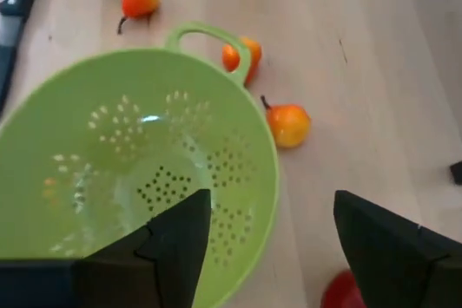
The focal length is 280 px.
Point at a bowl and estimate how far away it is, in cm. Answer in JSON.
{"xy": [128, 173], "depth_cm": 20.2}
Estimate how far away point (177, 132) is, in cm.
19.9
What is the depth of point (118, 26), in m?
0.248
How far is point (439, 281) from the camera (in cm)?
5.6
